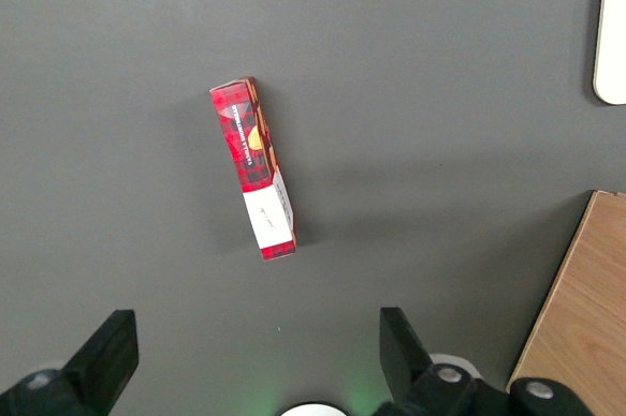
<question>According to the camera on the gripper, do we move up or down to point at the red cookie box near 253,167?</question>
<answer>Should be up.</answer>
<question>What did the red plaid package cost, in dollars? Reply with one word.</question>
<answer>Unknown</answer>
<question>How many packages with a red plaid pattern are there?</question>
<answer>Just one</answer>
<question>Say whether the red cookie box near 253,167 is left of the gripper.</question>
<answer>yep</answer>
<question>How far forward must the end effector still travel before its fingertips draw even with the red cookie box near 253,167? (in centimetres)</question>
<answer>32.2 centimeters or so.</answer>
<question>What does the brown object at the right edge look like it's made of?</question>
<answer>Wood or wood laminate</answer>
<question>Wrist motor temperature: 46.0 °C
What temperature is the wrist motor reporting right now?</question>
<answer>The wrist motor is reporting 46.0 °C.</answer>
